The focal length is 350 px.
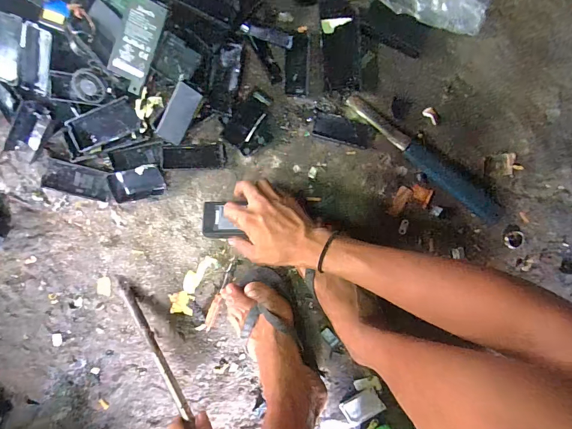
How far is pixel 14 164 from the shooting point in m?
0.538

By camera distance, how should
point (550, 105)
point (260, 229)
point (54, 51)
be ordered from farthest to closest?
point (550, 105)
point (54, 51)
point (260, 229)

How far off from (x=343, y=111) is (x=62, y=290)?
0.528 meters

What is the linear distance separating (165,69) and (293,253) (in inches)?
11.96

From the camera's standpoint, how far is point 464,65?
0.550 m

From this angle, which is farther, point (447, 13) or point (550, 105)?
point (550, 105)

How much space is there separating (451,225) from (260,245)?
317 mm

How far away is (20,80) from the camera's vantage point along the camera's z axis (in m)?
0.499

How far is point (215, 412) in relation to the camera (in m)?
0.570

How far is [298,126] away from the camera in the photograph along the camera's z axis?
53.9 centimetres

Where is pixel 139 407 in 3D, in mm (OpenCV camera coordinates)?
(-244, 321, 569)

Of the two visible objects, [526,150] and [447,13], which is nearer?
[447,13]

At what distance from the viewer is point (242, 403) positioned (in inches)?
22.60

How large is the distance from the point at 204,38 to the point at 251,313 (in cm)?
39.3

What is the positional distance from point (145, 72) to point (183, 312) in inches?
14.28

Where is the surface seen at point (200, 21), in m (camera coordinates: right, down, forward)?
(-0.115, -0.261, 0.476)

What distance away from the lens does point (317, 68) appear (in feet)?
1.720

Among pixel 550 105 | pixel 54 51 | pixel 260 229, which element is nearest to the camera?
pixel 260 229

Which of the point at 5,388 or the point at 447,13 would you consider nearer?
the point at 447,13

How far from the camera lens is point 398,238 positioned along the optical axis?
55.2 centimetres

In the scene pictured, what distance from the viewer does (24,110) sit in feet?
1.681

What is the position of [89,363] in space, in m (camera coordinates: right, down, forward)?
(-0.324, 0.246, 0.565)

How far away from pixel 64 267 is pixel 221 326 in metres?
0.268
